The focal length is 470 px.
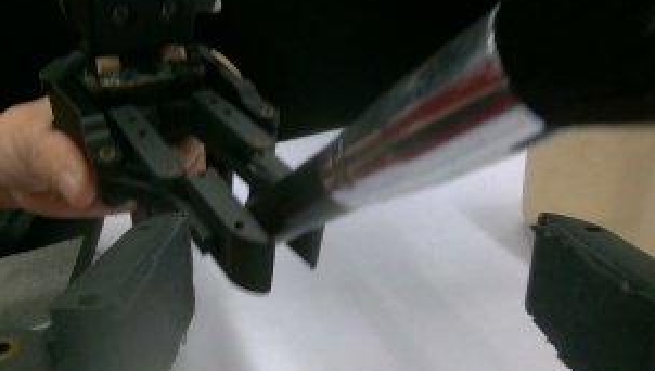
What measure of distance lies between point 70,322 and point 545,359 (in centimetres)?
23.4

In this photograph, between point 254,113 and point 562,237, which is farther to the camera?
point 254,113

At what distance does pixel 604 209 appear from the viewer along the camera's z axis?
25.9 centimetres

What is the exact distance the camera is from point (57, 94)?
0.177 m

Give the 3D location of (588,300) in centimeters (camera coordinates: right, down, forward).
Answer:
(4.3, 1.9, 7.7)

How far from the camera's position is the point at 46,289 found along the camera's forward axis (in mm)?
1454

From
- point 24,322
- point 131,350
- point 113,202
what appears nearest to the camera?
point 131,350

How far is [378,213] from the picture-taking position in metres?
0.369

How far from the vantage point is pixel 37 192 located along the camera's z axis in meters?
0.236

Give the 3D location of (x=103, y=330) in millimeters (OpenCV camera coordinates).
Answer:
(-31, 20, 64)

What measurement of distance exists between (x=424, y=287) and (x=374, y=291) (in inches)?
1.21

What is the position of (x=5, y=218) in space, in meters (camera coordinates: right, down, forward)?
(-0.218, 0.022, 0.312)

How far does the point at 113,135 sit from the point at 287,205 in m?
0.087

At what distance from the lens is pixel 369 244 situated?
33.6 cm

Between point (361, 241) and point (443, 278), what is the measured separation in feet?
0.222

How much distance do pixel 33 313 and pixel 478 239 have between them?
57.45 inches

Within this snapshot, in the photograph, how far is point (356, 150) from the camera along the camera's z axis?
9.5cm

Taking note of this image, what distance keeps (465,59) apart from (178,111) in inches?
6.08

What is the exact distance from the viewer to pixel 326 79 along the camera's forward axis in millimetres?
746

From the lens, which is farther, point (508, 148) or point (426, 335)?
point (426, 335)

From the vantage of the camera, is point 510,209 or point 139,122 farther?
point 510,209

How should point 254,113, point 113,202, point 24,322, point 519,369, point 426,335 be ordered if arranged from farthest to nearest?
point 24,322
point 426,335
point 519,369
point 254,113
point 113,202

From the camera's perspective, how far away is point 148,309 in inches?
2.95
